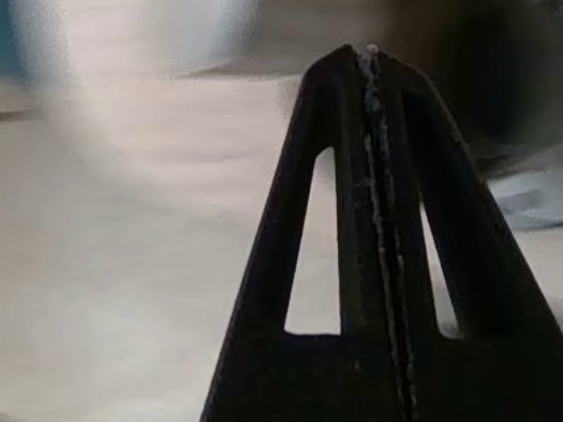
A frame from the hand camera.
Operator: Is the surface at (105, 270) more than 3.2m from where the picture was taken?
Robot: No
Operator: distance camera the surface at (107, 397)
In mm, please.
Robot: ~1745mm
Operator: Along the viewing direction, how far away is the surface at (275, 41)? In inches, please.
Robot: ~6.4in
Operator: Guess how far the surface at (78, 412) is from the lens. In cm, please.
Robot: ~180.4cm
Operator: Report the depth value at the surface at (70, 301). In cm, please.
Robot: ~177.1cm
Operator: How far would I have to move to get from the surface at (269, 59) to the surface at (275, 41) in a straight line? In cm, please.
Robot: ~0.5cm
